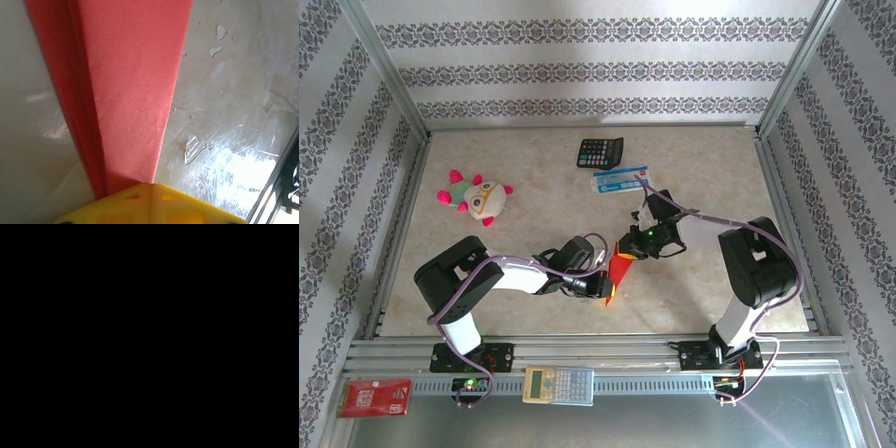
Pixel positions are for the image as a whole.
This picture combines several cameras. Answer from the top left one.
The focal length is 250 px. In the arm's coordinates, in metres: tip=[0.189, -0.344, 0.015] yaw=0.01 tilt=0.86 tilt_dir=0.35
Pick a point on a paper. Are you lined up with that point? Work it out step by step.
Paper: pixel (133, 66)
Going straight down, the gripper lands at: (143, 193)
Error right in the image ≈ -0.008 m
Error up in the image ≈ 0.049 m
Image right, in the arm's axes = (cos(yaw), sin(yaw)) = (cos(0.01), sin(0.01)) = (1.000, 0.010)
Image up, in the arm's axes = (-sin(yaw), cos(yaw)) = (-0.010, 1.000)
Move = error right × image right + error up × image up = -0.008 × (1.000, 0.010) + 0.049 × (-0.010, 1.000) = (-0.008, 0.049) m
Goal = tip + move = (0.189, -0.344) + (-0.008, 0.049) = (0.181, -0.295) m
Length of the move = √((-0.008)² + 0.049²) = 0.050 m
Lined up (within 0.02 m)? 0.050 ≥ 0.02, so no
